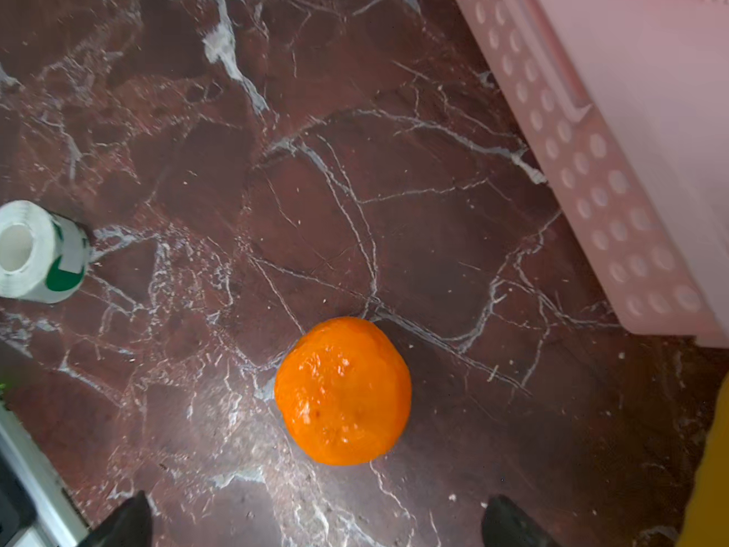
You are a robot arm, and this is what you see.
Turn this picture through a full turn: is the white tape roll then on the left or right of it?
left

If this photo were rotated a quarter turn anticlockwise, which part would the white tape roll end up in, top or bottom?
bottom

